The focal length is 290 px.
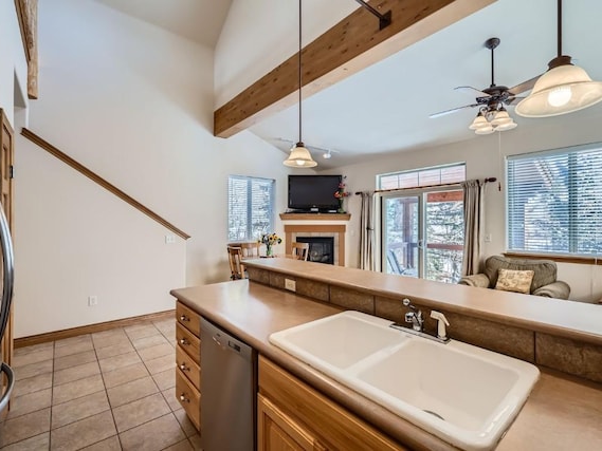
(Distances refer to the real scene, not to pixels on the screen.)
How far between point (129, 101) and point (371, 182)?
4476 mm

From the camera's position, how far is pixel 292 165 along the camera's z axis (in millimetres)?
2751

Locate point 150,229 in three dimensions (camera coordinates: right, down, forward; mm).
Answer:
(-1987, 57, 3983)

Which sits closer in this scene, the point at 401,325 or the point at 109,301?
the point at 401,325

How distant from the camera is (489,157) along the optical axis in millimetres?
4372

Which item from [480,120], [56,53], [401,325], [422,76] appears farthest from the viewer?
[56,53]

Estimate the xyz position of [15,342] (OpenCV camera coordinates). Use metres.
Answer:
(-2.99, 1.24, 3.22)

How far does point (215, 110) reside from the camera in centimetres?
535

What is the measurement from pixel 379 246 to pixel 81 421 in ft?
16.9

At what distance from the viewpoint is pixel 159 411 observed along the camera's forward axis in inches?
86.4

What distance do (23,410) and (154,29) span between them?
204 inches

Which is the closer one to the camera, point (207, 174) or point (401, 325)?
point (401, 325)

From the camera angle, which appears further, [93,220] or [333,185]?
[333,185]

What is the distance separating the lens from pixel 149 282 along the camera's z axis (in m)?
3.98

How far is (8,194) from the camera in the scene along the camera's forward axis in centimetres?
237

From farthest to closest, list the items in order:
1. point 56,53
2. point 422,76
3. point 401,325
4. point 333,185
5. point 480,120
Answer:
point 333,185 → point 56,53 → point 422,76 → point 480,120 → point 401,325

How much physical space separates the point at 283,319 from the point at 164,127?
447 cm

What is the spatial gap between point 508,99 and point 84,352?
16.1 feet

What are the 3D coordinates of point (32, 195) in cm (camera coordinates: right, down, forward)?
(-288, -32, 328)

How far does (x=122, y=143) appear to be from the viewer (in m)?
4.48

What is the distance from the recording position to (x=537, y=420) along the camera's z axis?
2.42ft

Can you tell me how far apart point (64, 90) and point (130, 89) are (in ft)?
2.66

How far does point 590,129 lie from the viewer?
3.52 metres
